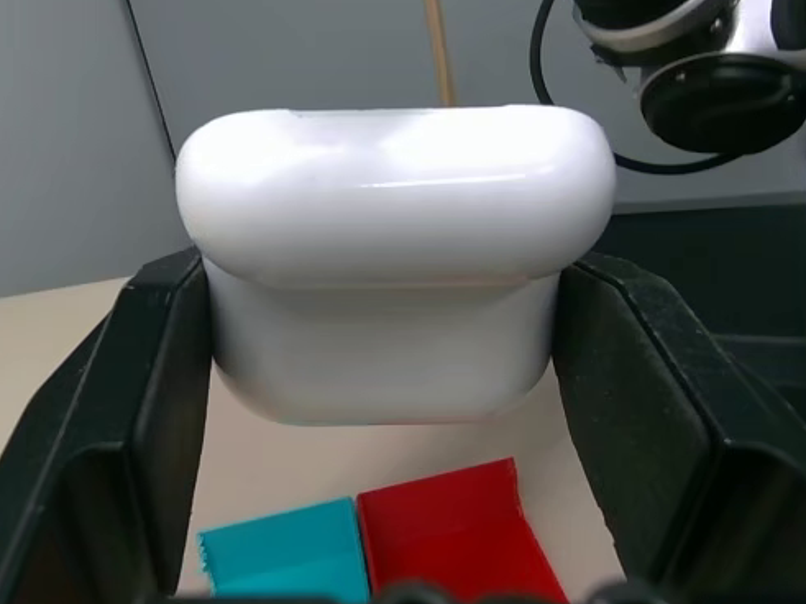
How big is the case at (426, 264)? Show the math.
True size ≈ 4.6 cm
Edge pixels: (205, 269), (571, 262)
Size in pixels = √((571 − 205)² + (269 − 262)²) = 366 px
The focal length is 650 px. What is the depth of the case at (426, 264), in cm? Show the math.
Depth = focal length × true size ÷ size in pixels = 650 × 4.6 ÷ 366 = 8.2 cm
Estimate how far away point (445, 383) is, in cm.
8.9
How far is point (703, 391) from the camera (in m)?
0.061
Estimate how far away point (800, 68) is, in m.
0.264
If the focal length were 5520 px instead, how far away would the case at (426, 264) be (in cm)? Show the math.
Depth = focal length × true size ÷ size in pixels = 5520 × 4.6 ÷ 366 = 69.4 cm
